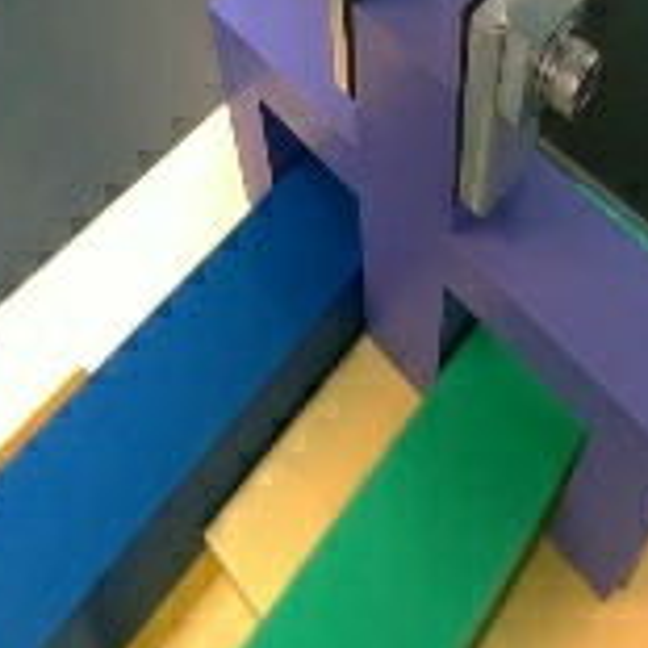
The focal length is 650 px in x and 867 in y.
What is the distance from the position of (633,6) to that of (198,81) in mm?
218

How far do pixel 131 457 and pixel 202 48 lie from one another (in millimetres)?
232

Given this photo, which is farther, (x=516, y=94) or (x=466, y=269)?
(x=466, y=269)

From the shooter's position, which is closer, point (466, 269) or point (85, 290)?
point (466, 269)

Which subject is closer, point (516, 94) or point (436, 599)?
point (516, 94)

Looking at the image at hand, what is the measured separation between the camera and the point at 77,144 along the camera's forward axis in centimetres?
33.8

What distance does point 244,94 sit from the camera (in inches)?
8.05

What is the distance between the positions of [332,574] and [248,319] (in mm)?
60

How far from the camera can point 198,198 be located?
0.807 feet

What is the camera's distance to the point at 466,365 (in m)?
0.176

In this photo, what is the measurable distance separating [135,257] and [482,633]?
0.149 meters

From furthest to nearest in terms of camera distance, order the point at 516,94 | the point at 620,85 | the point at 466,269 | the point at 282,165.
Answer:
the point at 620,85 → the point at 282,165 → the point at 466,269 → the point at 516,94

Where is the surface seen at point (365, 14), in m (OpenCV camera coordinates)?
(0.009, -0.050, 0.135)

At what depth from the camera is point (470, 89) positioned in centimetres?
12.0

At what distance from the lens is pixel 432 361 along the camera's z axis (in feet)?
0.619

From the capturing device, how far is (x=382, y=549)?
16.0 centimetres

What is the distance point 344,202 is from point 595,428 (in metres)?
0.093

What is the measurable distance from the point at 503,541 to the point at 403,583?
25 millimetres

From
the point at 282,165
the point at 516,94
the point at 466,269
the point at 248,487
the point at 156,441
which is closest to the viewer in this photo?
the point at 516,94

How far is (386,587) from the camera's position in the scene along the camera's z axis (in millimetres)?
156

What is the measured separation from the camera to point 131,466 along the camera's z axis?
0.175 meters

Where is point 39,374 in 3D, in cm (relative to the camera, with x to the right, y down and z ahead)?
(-9.1, 1.2, 22.2)

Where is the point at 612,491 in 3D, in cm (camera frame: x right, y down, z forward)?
(6.8, 3.0, 15.0)
